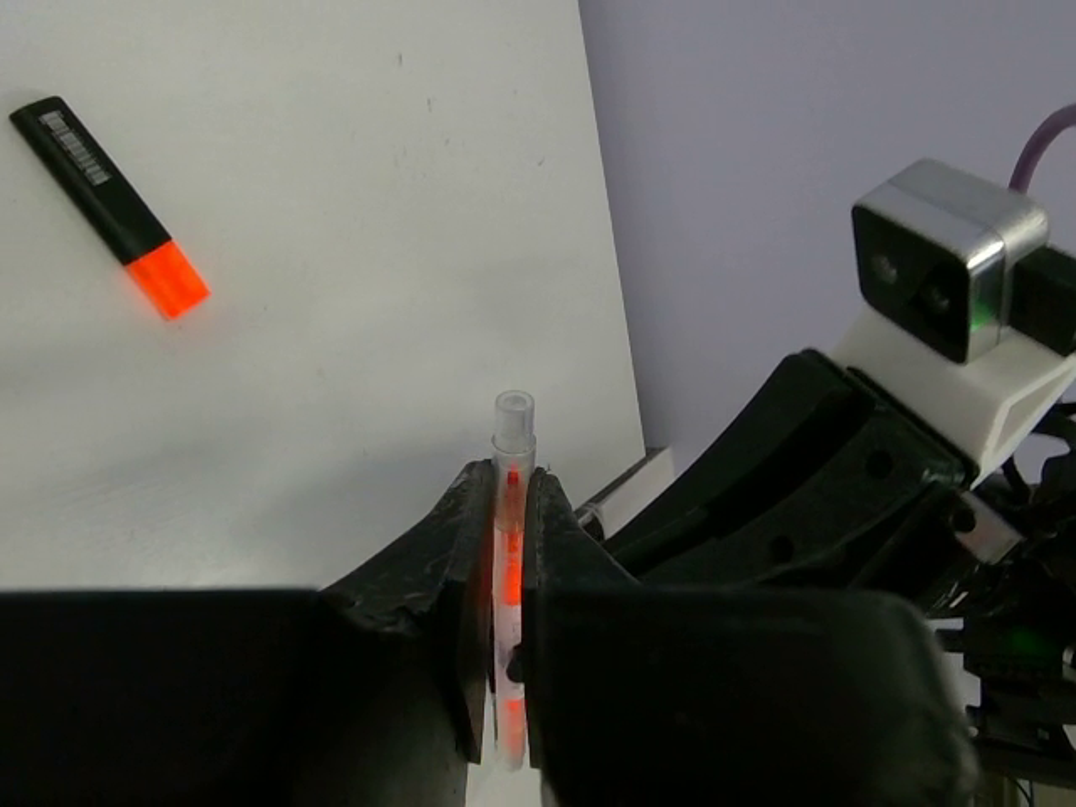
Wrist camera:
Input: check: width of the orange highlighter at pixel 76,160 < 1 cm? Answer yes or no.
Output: No.
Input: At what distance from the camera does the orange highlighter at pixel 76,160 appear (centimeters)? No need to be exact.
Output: 29 cm.
